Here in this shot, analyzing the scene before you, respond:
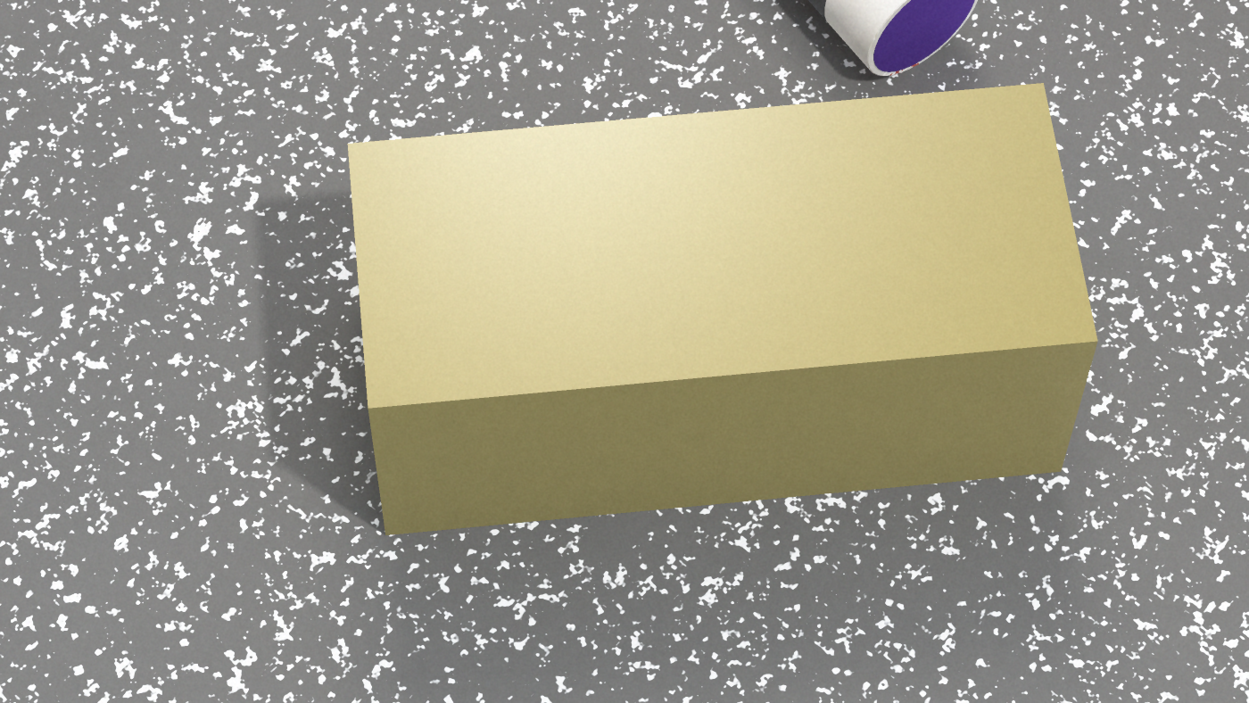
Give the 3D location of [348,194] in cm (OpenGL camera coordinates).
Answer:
(-5.0, 2.8, -56.1)

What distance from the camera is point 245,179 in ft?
1.845

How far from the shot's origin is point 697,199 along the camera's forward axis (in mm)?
507

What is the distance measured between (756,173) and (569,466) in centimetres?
5.7

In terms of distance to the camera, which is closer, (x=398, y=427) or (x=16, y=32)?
(x=398, y=427)

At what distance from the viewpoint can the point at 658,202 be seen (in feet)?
1.662

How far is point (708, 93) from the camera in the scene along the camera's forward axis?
0.572m

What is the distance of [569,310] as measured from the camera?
0.497 m

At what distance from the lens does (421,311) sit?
1.628ft

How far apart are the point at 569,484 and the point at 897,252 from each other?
6.8cm

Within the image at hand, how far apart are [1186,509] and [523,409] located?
12.0 centimetres

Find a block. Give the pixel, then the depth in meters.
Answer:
(717, 307), 0.497 meters

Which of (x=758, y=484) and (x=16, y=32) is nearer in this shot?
(x=758, y=484)

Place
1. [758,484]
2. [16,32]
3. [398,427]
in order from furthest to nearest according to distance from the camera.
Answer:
1. [16,32]
2. [758,484]
3. [398,427]

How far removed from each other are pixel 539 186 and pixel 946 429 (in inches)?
3.10

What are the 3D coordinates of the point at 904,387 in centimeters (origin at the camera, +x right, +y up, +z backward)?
(4.5, -0.6, -50.1)

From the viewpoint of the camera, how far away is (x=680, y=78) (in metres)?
0.574

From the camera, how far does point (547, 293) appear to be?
1.634 ft
